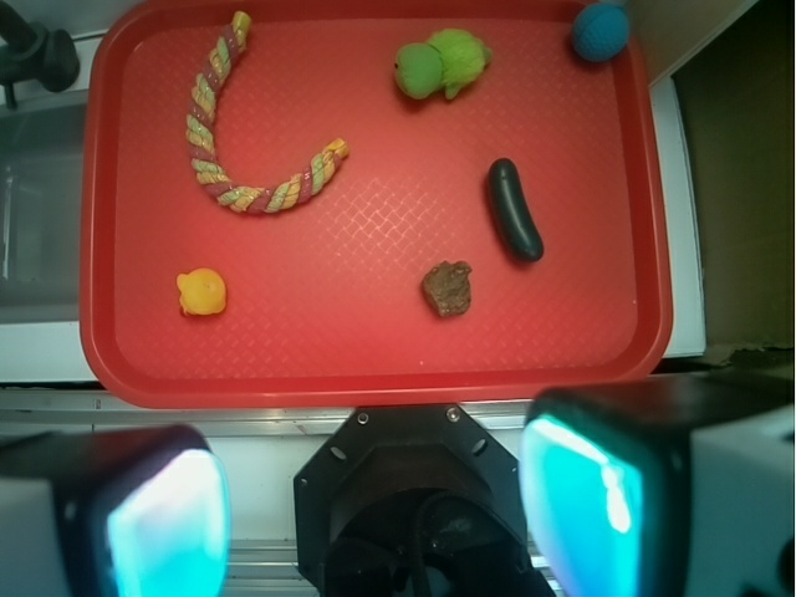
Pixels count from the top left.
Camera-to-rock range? 25.1 cm or so.
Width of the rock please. It measures about 3.0 cm.
